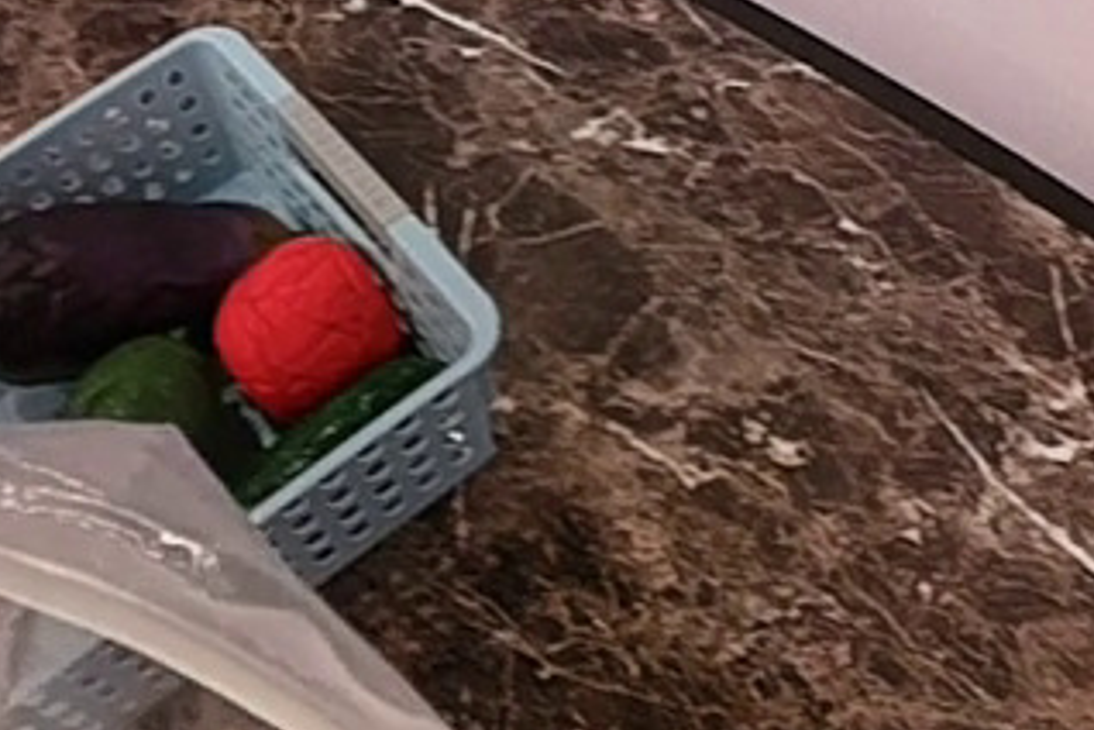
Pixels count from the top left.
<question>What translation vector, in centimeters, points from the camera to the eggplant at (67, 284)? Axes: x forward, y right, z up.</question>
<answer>(41.4, -19.0, 3.0)</answer>
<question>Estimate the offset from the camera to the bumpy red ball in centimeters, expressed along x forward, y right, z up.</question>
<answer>(40.8, -9.2, 1.6)</answer>
